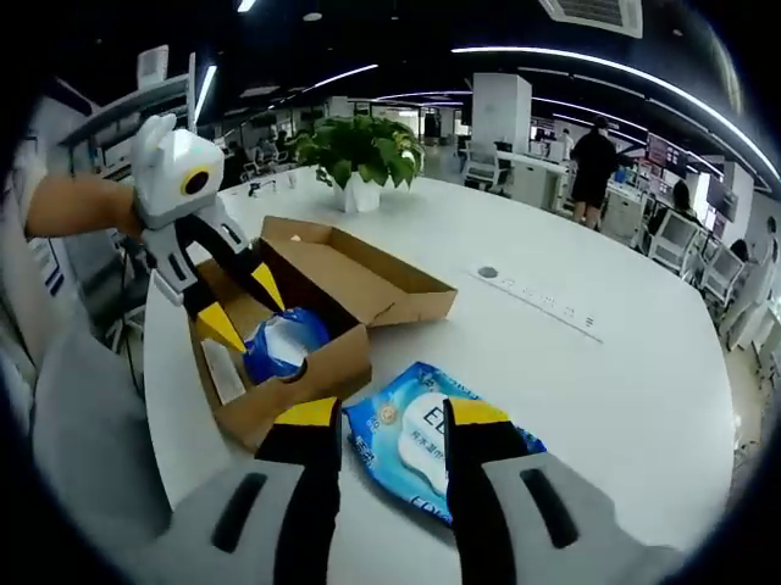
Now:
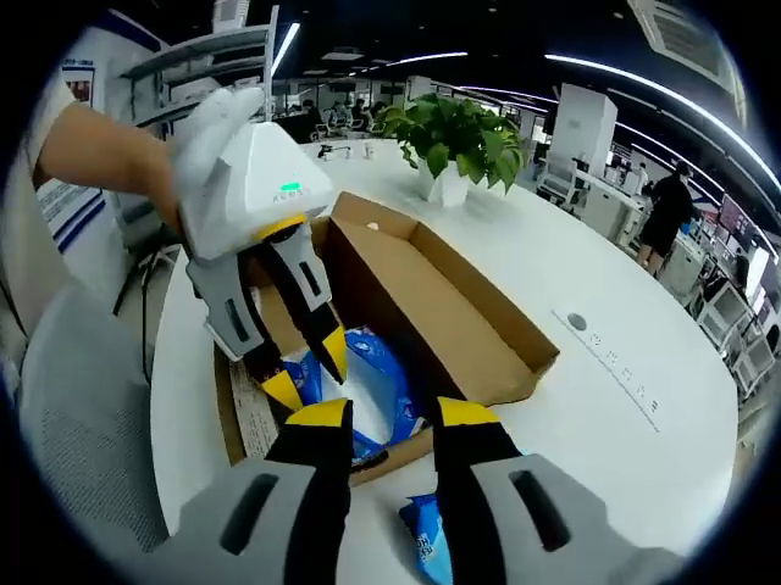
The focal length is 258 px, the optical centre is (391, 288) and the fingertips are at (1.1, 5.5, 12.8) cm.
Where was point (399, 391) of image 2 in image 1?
[323, 337]
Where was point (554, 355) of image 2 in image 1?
[451, 292]
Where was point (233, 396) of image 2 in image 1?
[209, 367]
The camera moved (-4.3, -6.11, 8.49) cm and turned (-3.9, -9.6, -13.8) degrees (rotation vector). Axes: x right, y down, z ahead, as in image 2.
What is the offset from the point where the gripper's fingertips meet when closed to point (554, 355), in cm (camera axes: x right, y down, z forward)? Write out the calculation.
Match in image 1: (451, 292)
Lens distortion: too large to triangulate
Depth by eye ≈ 23.3 cm
Right of the camera ≈ 17.8 cm
Down from the camera ≈ 7.3 cm
From the fingertips = (right, down, depth) − fingertips = (17.8, 7.3, 23.3) − (1.1, 5.5, 12.8) = (16.7, 1.8, 10.5) cm
Between the fingers? no
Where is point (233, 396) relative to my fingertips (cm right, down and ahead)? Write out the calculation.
Match in image 1: (209, 367)
Lens distortion: too large to triangulate
Depth by eye ≈ 15.4 cm
Right of the camera ≈ -11.8 cm
Down from the camera ≈ 8.2 cm
From the fingertips = (right, down, depth) − fingertips = (-11.8, 8.2, 15.4) − (1.1, 5.5, 12.8) = (-12.9, 2.7, 2.6) cm
Between the fingers? no
